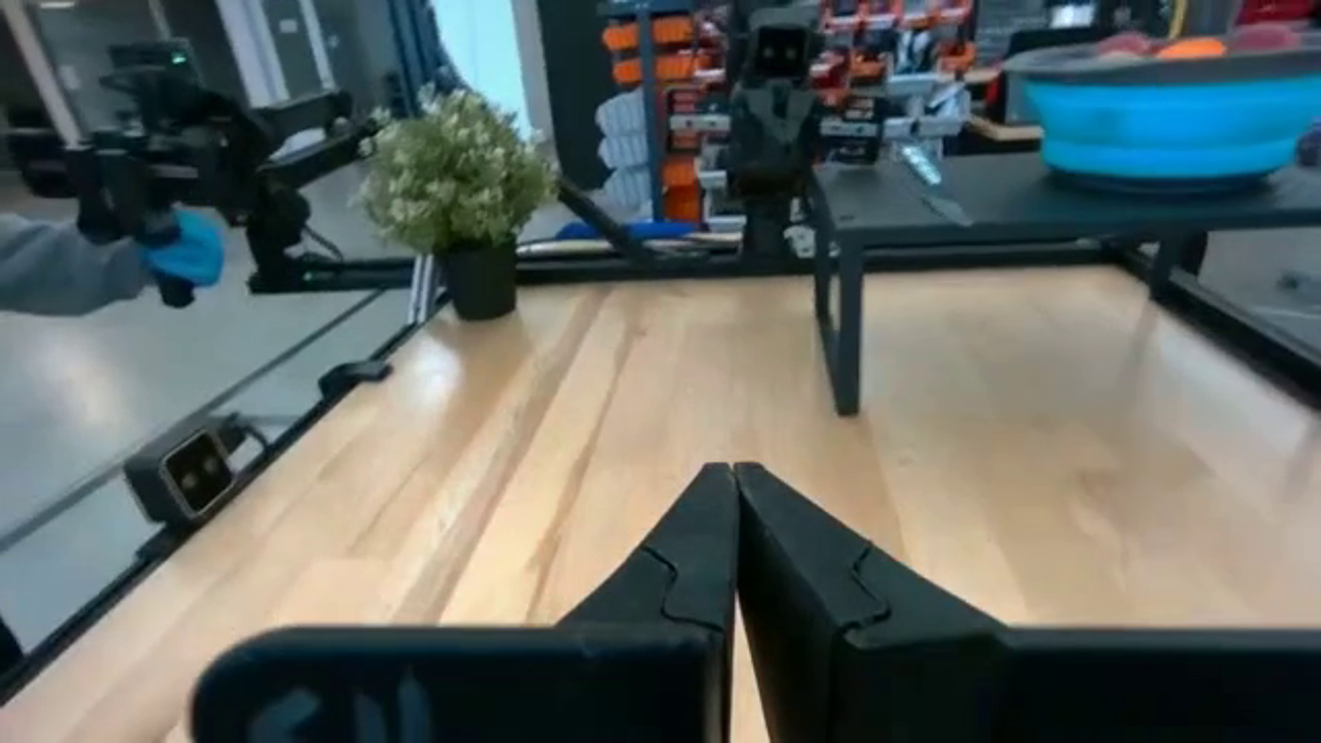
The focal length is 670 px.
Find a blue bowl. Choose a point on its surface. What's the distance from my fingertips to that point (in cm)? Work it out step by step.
Where the fingertips would meet: at (727, 487), depth ≈ 10.9 cm
Blue bowl: at (1148, 120), depth ≈ 39.6 cm
Ahead = object depth - fingertip depth = 39.6 - 10.9 = 28.7 cm
Right of the fingertips ≈ 28.1 cm
Down from the fingertips ≈ -17.1 cm
Total distance = √(ahead² + right² + down²) = √(28.7² + 28.1² + (-17.1)²) = 43.7 cm
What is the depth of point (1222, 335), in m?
0.54
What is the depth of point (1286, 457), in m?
0.39
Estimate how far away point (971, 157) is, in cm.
56.8
